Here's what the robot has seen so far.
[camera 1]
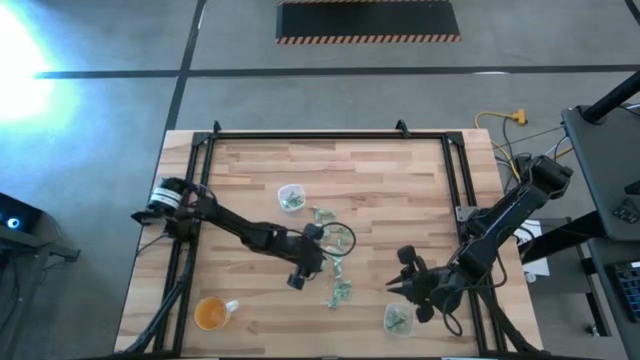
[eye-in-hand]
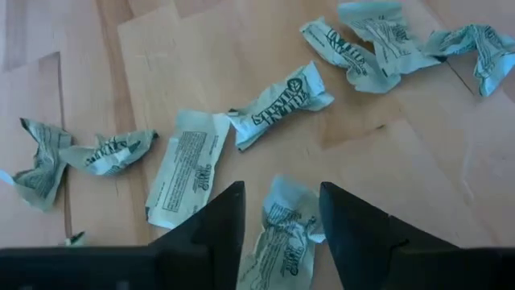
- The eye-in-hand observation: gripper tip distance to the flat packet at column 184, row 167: 5.3 cm
